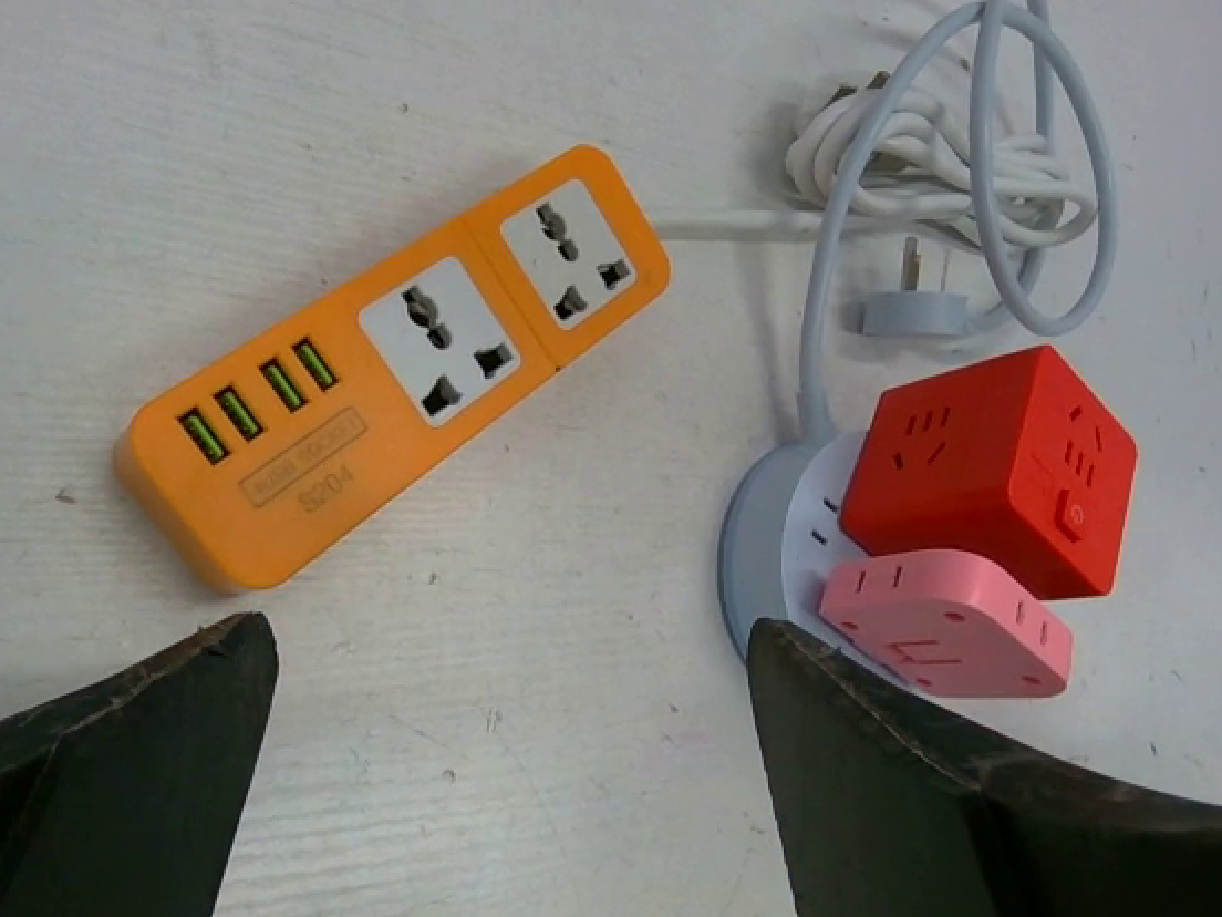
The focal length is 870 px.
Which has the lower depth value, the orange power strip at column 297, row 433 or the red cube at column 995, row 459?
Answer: orange power strip
